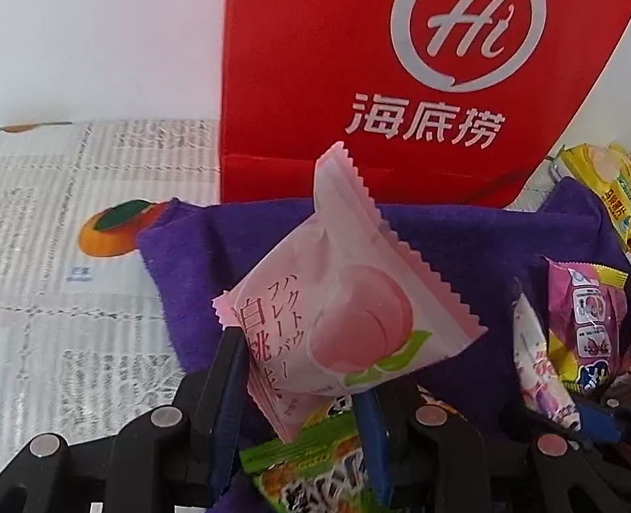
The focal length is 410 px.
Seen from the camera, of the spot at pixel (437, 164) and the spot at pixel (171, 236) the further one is the spot at pixel (437, 164).
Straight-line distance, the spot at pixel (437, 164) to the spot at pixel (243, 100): 12.4 cm.
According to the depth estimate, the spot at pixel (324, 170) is 9.7 cm from the camera.
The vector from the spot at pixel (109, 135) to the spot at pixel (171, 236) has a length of 14.5 cm.
